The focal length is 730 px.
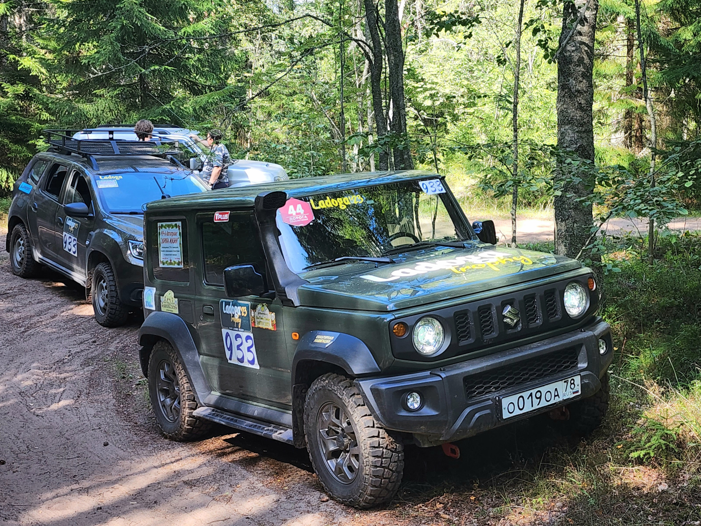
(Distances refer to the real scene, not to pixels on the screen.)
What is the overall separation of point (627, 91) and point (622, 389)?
38.6ft

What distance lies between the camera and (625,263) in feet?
29.9

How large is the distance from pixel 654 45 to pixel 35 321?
38.7 feet

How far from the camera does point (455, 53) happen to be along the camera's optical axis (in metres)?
22.7

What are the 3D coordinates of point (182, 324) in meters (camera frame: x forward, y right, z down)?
(5.67, -1.31, 0.48)

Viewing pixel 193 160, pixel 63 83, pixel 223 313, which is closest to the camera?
pixel 223 313

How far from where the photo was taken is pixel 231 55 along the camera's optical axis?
20125 millimetres

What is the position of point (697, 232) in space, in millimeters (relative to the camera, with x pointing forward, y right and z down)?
(11086, 5272, -458)

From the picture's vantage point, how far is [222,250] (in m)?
5.23

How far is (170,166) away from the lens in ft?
34.2

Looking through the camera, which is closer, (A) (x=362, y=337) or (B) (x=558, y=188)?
(A) (x=362, y=337)

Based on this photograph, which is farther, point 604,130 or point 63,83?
point 63,83

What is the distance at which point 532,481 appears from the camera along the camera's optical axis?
437 centimetres

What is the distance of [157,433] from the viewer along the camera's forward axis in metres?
6.11

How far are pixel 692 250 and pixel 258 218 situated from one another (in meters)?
7.34

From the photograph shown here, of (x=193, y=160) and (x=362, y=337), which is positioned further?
(x=193, y=160)

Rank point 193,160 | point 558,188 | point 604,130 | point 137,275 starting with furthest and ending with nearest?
point 604,130
point 193,160
point 137,275
point 558,188

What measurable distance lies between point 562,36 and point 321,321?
4433mm

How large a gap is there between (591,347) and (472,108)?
17849mm

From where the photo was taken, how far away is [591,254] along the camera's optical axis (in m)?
6.71

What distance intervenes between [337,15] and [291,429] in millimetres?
13027

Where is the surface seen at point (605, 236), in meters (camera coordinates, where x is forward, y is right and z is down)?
(6.29, 2.20, -0.23)

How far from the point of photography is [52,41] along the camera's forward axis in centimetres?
2053
